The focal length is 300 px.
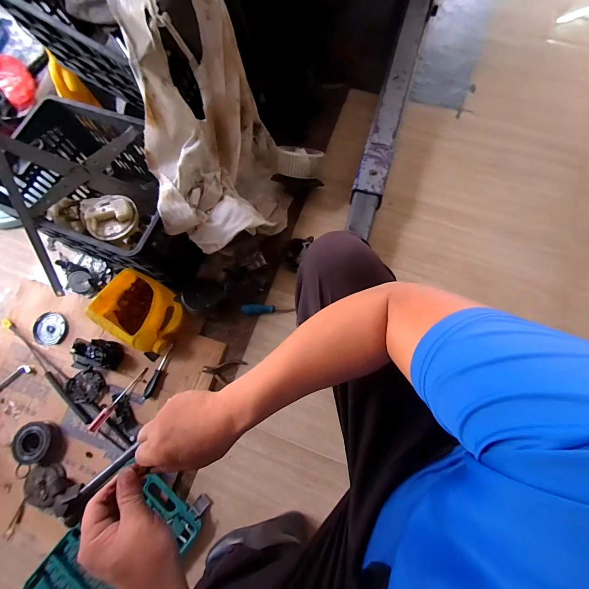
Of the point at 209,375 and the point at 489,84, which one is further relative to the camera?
the point at 489,84

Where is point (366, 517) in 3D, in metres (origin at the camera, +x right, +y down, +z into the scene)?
(0.096, 0.297, 0.400)

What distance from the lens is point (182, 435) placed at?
1.010 ft

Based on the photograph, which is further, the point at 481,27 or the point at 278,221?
the point at 481,27

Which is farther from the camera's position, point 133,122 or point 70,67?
point 70,67

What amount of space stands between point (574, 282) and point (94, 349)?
1385mm

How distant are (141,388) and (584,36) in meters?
1.94

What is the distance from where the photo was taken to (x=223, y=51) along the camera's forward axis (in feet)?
2.41

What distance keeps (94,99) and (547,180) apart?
1566mm

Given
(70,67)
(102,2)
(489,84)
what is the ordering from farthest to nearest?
(489,84)
(70,67)
(102,2)

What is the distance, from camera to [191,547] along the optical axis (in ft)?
2.33

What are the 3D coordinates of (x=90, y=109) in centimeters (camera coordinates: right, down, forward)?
(-56.2, -50.7, 82.7)

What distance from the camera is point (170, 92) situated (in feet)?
2.37

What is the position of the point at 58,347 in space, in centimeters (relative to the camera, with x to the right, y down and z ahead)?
(-70.9, 16.0, 90.5)

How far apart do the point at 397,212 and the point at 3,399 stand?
127.0 cm

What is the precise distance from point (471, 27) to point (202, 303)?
144.1cm

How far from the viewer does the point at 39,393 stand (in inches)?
33.48

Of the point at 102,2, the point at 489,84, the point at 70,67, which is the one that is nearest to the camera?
the point at 102,2

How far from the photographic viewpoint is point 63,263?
3.120 feet

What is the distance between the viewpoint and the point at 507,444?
0.17m

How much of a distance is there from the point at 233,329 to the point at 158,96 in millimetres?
611

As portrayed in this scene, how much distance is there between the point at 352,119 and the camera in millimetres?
1071

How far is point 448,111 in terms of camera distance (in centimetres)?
105.1
